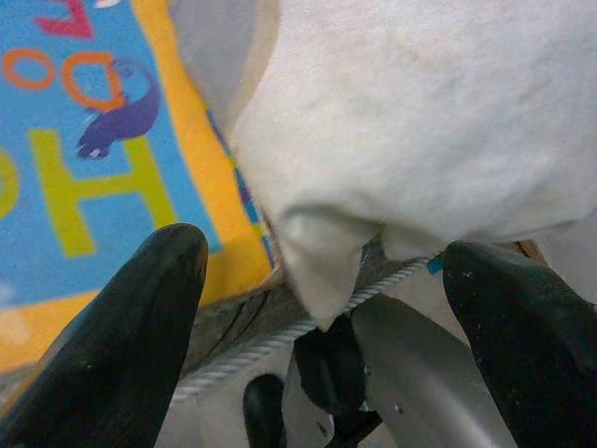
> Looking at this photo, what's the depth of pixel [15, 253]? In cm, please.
Looks like 11.2 cm.
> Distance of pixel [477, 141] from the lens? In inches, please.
I'd say 4.1 in.
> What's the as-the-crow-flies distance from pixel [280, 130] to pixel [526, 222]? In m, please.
Approximately 0.083 m.
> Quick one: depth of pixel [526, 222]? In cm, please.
I'd say 12.0 cm.
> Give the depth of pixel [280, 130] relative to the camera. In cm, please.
Roughly 11.4 cm from the viewpoint.
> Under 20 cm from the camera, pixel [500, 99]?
yes
